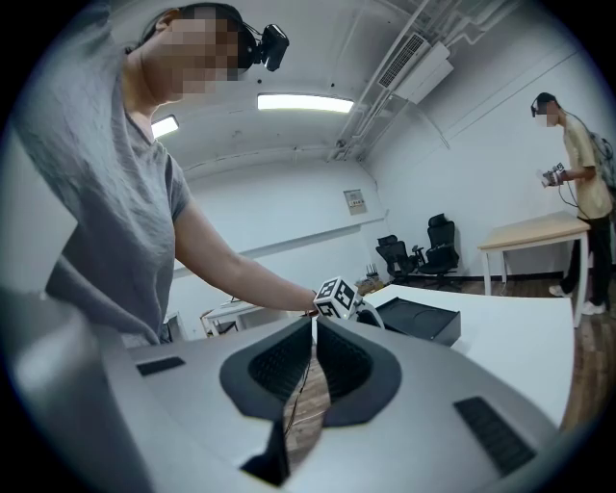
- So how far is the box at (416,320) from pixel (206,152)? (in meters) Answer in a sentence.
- As the crow flies, the box at (416,320) to pixel (206,152) is 3.08 m.
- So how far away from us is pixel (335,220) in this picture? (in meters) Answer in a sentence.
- From the viewpoint of this photo, pixel (335,220) is 2.70 m away.
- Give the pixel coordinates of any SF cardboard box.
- I can't find the SF cardboard box in this picture.
